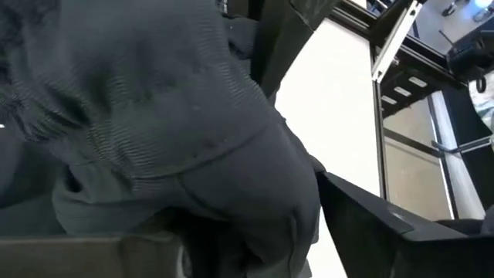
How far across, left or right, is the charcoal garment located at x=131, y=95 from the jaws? Left by 1.6 inches.
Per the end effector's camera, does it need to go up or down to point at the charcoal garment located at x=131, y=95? Up.
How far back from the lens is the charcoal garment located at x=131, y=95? 2.5 inches.
